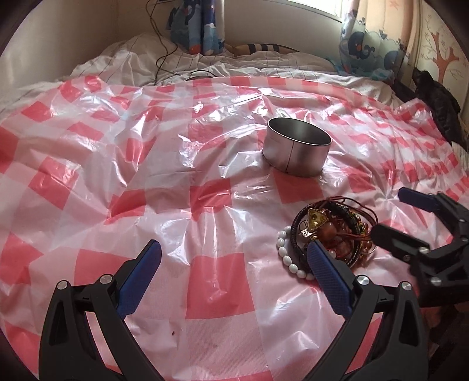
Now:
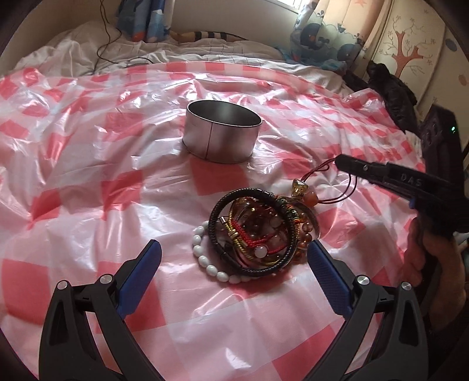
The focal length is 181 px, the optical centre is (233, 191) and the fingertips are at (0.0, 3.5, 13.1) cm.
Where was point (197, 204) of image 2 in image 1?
[281, 211]
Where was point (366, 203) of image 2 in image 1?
[415, 216]
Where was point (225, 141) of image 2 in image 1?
[302, 157]
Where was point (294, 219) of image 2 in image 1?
[360, 227]
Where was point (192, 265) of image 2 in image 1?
[277, 262]
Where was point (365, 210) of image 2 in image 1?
[415, 222]
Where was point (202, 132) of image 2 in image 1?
[283, 148]
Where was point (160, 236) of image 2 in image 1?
[251, 237]
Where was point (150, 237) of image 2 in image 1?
[244, 236]
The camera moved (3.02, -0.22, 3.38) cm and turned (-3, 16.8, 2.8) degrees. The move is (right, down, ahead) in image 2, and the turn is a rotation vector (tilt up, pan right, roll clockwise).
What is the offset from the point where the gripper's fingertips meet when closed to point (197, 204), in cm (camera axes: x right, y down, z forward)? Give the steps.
Same point in image 1: (281, 211)
Lens distortion: too large to triangulate
Depth by eye ~ 17.3 cm
Right of the camera = (x - centre x) * depth / focal length = (197 - 233) * 17.3 / 181 = -3.4 cm
Down from the camera = (y - centre y) * depth / focal length = (204 - 191) * 17.3 / 181 = 1.2 cm
Offset = (right, down, depth) - fingertips = (-3.4, 1.2, 17.3) - (0.0, 3.5, 13.1) = (-3.4, -2.3, 4.2) cm
Would closing now pinch that exact spot? no
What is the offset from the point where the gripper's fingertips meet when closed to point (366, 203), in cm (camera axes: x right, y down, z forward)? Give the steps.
Same point in image 1: (415, 216)
Lens distortion: too large to triangulate
Depth by eye ~ 20.5 cm
Right of the camera ~ 18.8 cm
Down from the camera ~ 1.7 cm
Offset = (right, down, depth) - fingertips = (18.8, 1.7, 20.5) - (0.0, 3.5, 13.1) = (18.8, -1.8, 7.4) cm
Would closing now pinch that exact spot? no
